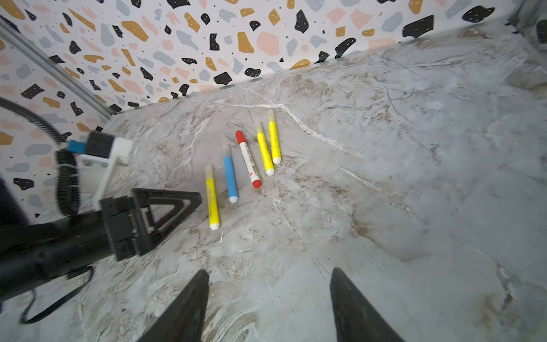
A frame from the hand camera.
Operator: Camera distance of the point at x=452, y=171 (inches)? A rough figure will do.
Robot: About 10 in.
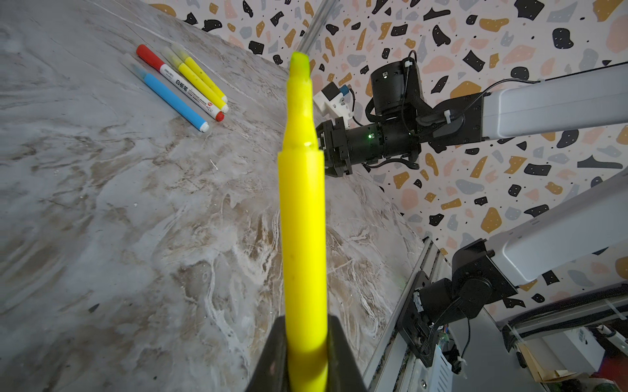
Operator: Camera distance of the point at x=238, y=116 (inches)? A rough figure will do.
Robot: About 16 in.
